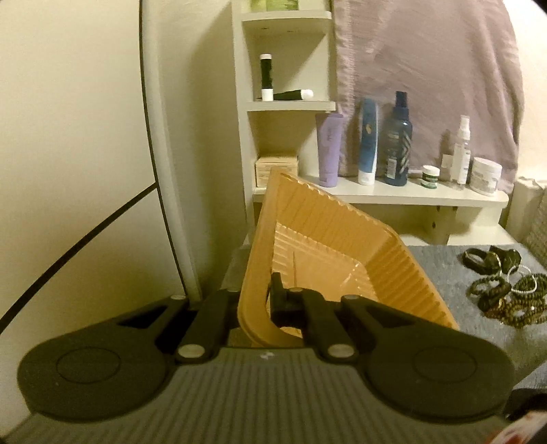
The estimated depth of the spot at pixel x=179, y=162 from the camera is 45.8 centimeters.
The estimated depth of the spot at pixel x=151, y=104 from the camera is 37.2 centimeters.
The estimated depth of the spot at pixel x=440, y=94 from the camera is 32.1 centimeters.
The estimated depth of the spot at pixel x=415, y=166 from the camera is 38.8 centimeters.
